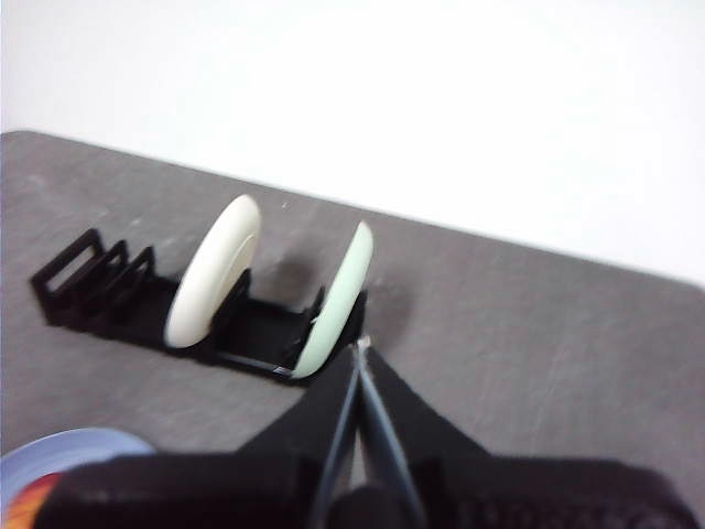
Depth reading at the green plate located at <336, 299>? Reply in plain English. Its depth is about 494mm.
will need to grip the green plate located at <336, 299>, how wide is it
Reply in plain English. Close to 29mm.
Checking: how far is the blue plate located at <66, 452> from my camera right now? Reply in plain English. That's 516mm.
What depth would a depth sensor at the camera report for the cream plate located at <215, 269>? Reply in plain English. Maybe 518mm.
